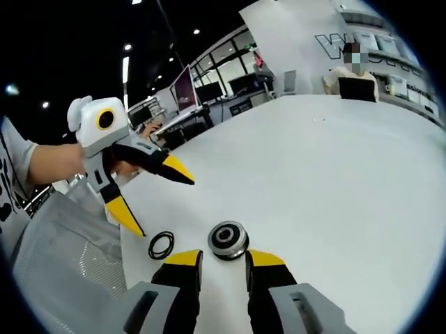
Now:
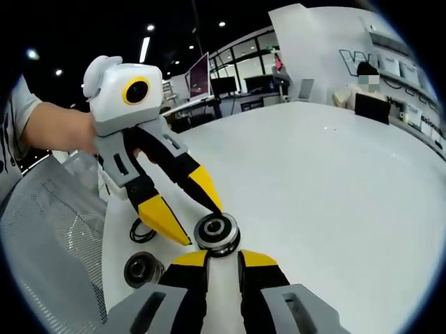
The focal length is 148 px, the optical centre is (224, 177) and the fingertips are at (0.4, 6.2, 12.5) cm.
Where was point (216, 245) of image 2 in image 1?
[227, 250]
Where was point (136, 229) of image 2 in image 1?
[153, 247]
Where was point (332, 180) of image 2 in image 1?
[326, 171]
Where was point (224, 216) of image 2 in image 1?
[232, 224]
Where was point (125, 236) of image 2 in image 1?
[144, 255]
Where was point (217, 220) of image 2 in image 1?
[226, 229]
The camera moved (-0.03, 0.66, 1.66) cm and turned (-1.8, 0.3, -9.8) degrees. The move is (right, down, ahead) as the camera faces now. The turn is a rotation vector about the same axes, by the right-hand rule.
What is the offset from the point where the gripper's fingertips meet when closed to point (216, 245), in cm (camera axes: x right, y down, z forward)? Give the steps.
Match in image 1: (227, 250)
Lens distortion: small
Without the rotation = (227, 250) rotated by (1.8, -0.3, 9.8) degrees = (214, 244)
Parallax in x = 214 - 216 = -2 px, too small to triangulate
Estimated depth ≈ 11.4 cm
Right of the camera ≈ -0.7 cm
Down from the camera ≈ 5.6 cm
Offset = (right, down, depth) - fingertips = (-0.7, 5.6, 11.4) - (0.4, 6.2, 12.5) = (-1.1, -0.6, -1.1) cm
Is that point where the fingertips would close? yes
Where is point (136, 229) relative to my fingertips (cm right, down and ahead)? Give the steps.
Match in image 1: (153, 247)
Lens distortion: too large to triangulate
Estimated depth ≈ 16.6 cm
Right of the camera ≈ -11.9 cm
Down from the camera ≈ 7.1 cm
Offset = (right, down, depth) - fingertips = (-11.9, 7.1, 16.6) - (0.4, 6.2, 12.5) = (-12.3, 0.9, 4.1) cm
Is that point where the fingertips would close? no
